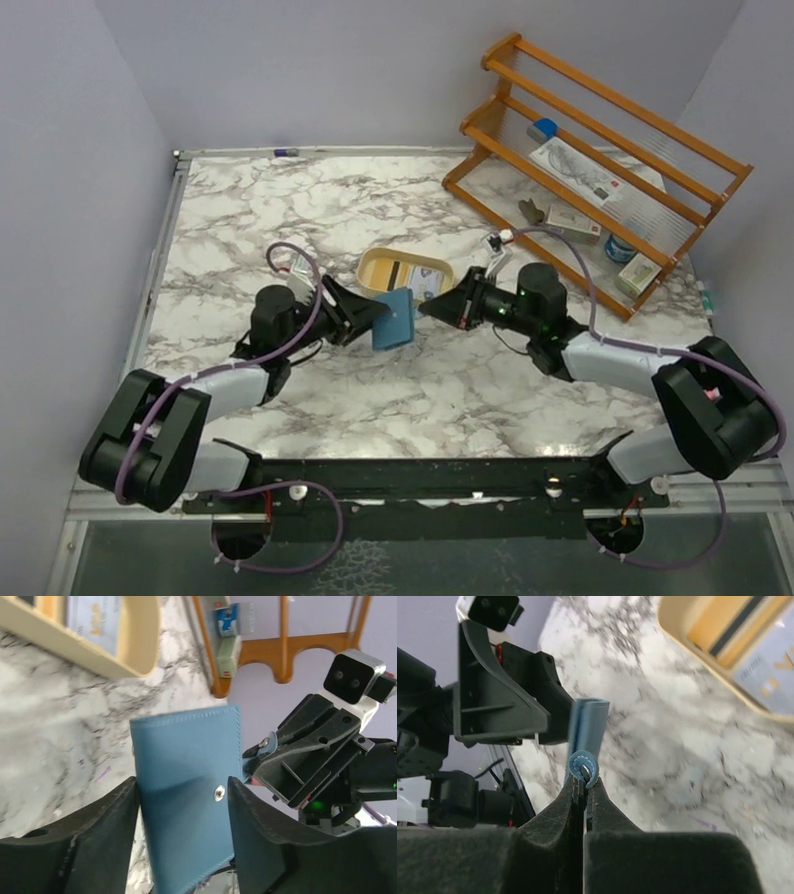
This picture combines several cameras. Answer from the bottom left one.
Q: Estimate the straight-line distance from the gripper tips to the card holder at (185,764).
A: Approx. 1 centimeter
